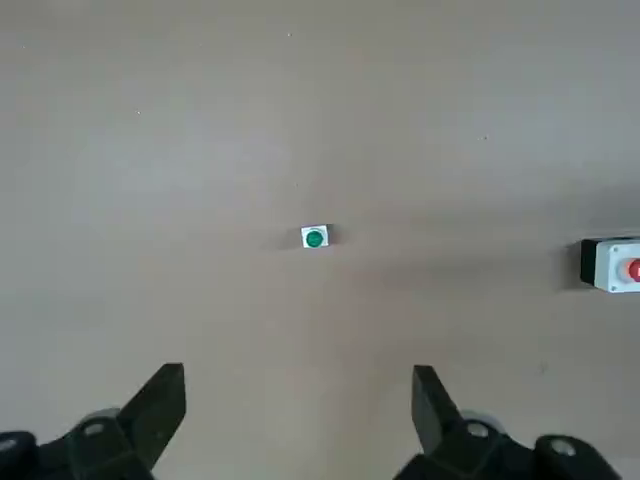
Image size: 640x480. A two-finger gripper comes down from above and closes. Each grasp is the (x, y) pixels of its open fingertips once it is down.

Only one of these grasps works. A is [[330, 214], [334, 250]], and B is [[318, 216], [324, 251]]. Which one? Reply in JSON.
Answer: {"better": "B", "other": "slips"}

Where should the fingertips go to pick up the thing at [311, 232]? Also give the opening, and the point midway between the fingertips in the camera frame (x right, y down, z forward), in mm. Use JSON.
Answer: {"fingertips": [[313, 219], [316, 250]], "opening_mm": 47, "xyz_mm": [-10, -15, 577]}

